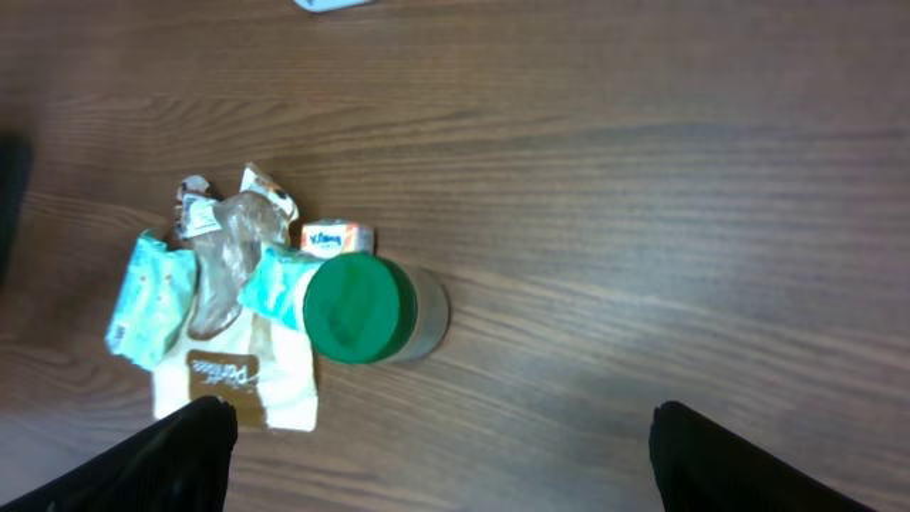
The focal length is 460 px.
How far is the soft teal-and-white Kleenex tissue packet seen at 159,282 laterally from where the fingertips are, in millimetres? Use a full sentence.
Measured left/right from the fingertips, the soft teal-and-white Kleenex tissue packet seen at 159,282 sits 252 millimetres left.
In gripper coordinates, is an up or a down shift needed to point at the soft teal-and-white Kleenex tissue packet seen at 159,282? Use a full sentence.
For pointing at the soft teal-and-white Kleenex tissue packet seen at 159,282, the required vertical shift in the tool frame is down.
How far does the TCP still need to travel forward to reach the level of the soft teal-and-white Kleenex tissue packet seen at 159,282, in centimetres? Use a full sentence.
Along where the gripper points, the separation between its tips and the soft teal-and-white Kleenex tissue packet seen at 159,282 is 27.5 centimetres.
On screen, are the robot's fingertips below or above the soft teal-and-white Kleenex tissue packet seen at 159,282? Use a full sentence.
In the picture, the robot's fingertips are below the soft teal-and-white Kleenex tissue packet seen at 159,282.
